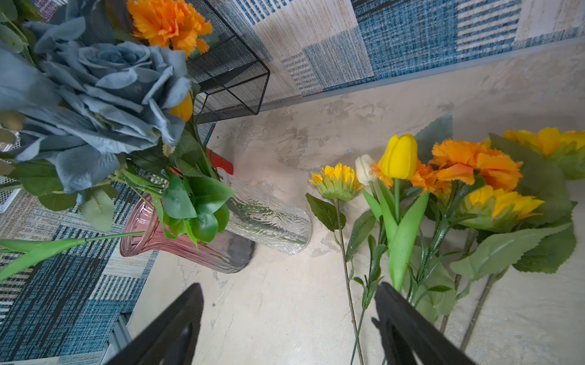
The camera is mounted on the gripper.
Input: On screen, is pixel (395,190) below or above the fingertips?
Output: above
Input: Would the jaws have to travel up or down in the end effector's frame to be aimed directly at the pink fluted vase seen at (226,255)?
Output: down
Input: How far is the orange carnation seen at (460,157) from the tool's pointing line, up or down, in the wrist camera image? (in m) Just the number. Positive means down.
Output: -0.016
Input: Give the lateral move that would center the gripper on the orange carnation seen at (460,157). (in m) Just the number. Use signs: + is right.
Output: +0.169
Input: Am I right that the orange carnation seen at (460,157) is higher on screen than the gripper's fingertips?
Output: yes
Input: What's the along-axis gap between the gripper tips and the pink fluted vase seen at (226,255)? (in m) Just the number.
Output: 0.237
